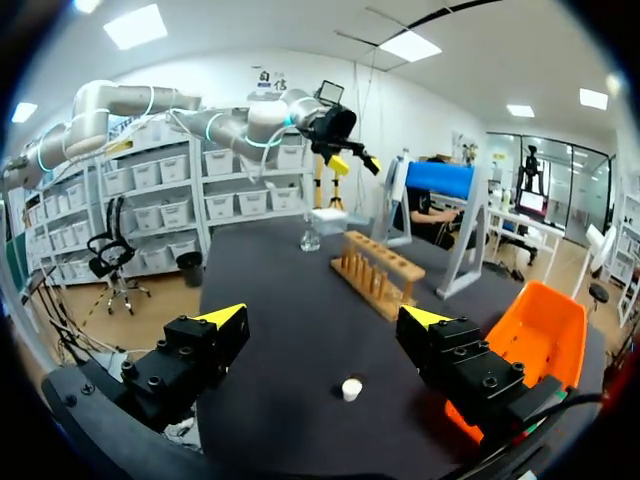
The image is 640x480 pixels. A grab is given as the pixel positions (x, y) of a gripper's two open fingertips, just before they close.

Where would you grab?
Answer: [[333, 392], [368, 395]]

